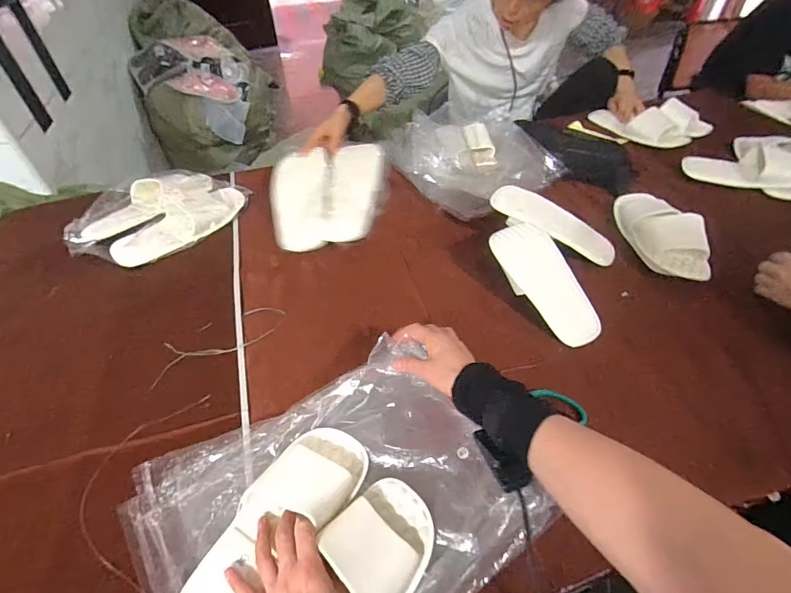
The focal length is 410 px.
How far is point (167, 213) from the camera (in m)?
0.805
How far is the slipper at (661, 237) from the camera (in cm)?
75.7
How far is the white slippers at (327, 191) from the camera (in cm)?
85.2
